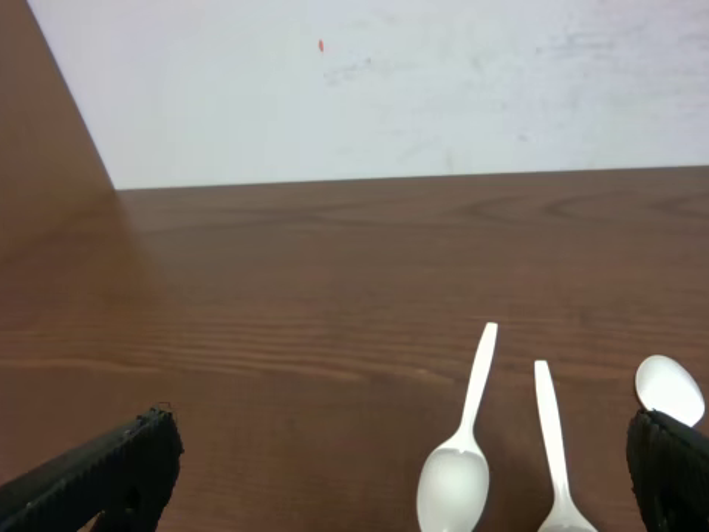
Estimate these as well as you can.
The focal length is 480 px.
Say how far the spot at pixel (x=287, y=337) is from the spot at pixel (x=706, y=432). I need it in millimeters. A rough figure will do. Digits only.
292
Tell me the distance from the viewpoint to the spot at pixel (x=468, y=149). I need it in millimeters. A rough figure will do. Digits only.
581
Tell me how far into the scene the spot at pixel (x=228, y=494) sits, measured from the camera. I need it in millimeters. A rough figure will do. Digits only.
283
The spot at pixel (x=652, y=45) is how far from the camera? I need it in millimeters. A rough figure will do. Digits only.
471
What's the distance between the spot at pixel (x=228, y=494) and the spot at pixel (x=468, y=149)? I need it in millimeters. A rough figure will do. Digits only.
459
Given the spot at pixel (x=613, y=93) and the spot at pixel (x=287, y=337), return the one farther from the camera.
spot at pixel (x=613, y=93)
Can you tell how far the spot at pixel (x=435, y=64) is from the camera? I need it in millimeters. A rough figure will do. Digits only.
538
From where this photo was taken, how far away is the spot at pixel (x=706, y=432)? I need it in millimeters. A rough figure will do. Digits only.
254
